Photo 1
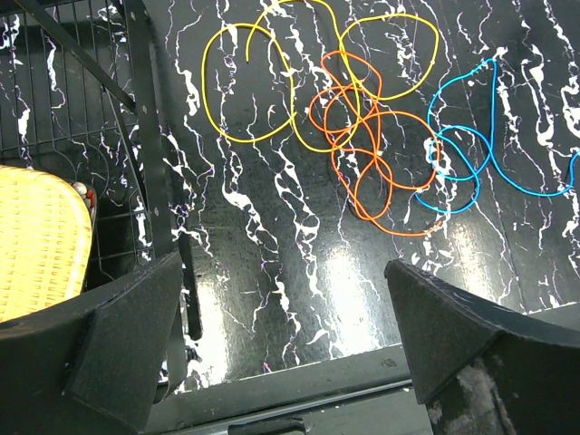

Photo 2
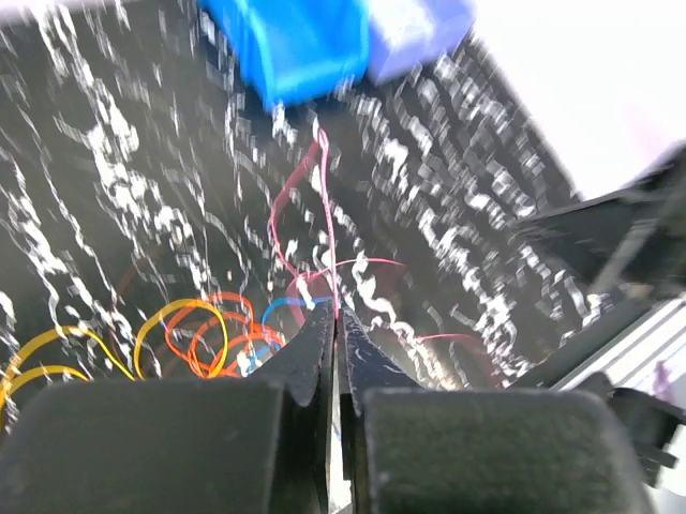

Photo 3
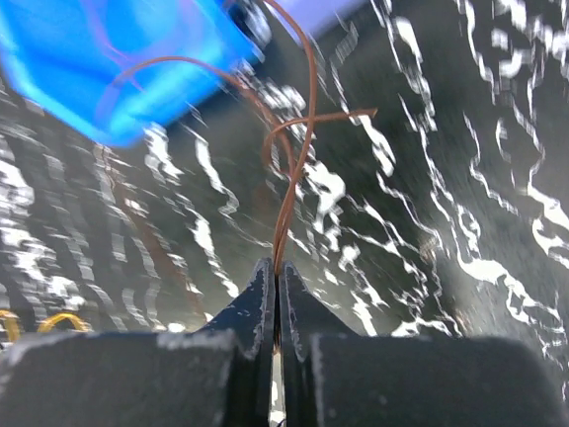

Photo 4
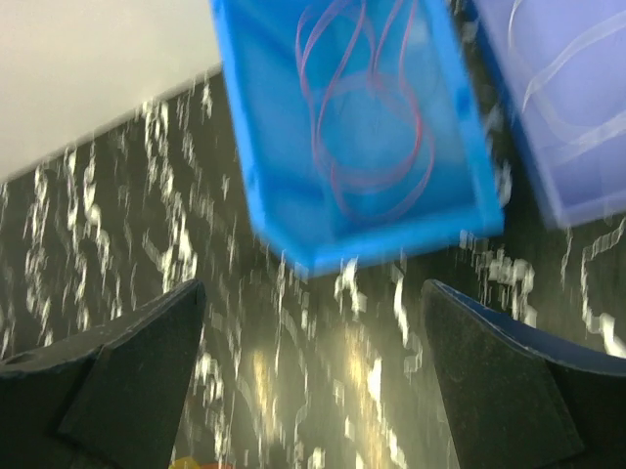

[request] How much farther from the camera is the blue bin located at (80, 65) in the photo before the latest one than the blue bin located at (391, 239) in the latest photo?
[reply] 58 mm
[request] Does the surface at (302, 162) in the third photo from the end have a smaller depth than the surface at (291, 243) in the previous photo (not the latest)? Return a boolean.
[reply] false
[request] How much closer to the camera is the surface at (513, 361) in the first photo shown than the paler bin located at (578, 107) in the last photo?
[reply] 200 mm
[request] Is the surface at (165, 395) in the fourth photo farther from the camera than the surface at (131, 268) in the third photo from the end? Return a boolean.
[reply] false
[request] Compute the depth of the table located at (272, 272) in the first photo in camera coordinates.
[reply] 355 mm
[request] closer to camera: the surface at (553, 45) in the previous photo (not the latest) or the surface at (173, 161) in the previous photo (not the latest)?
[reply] the surface at (553, 45) in the previous photo (not the latest)
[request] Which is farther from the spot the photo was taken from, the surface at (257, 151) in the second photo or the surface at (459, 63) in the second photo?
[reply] the surface at (459, 63) in the second photo
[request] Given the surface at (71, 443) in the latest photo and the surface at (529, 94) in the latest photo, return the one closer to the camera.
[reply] the surface at (71, 443) in the latest photo
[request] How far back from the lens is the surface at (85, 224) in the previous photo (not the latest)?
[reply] 406 mm
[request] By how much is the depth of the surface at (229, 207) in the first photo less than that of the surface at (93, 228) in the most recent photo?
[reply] 137 mm
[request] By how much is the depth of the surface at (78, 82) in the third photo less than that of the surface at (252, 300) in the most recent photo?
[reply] 73 mm
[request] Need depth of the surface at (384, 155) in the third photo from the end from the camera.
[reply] 588 mm
